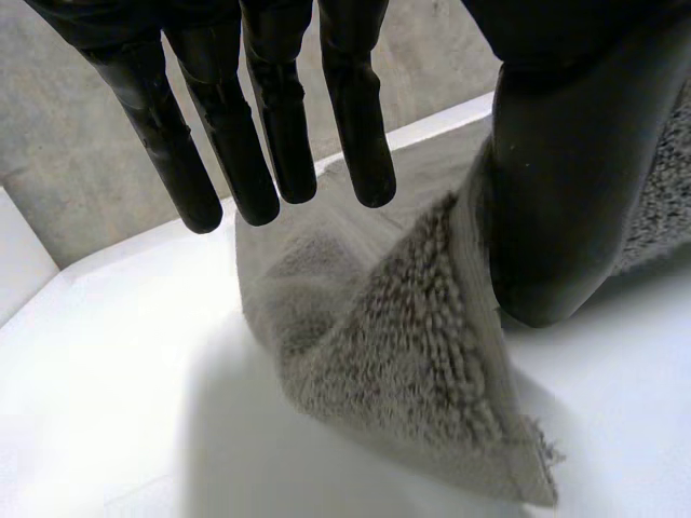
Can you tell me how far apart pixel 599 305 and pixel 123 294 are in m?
0.398

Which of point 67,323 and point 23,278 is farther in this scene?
point 23,278

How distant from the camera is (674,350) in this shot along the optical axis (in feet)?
0.754

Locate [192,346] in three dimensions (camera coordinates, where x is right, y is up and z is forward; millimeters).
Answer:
(-111, -61, 305)

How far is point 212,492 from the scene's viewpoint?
208 mm

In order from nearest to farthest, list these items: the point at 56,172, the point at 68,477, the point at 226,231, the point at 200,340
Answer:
the point at 68,477
the point at 200,340
the point at 226,231
the point at 56,172

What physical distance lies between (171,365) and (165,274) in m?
0.150

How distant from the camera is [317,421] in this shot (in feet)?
0.750

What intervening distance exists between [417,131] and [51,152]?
506 millimetres

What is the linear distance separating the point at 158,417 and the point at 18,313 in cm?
29.4

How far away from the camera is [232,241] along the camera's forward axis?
44.1 cm

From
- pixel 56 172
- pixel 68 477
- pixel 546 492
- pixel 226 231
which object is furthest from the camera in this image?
pixel 56 172

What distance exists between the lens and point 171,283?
1.298 feet

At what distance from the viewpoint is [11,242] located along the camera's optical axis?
51.1 cm

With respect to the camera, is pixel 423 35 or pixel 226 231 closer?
pixel 226 231

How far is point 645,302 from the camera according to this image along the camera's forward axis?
0.261 meters

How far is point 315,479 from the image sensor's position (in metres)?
0.205

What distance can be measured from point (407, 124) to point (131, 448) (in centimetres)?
59.2

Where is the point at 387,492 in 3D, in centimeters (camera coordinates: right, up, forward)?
(1.9, -10.6, 19.4)

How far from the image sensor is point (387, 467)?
0.670 ft

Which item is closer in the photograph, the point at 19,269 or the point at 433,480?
the point at 433,480

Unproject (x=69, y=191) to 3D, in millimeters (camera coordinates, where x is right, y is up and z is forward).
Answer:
(-380, 98, 576)

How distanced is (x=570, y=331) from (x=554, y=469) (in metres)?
0.092
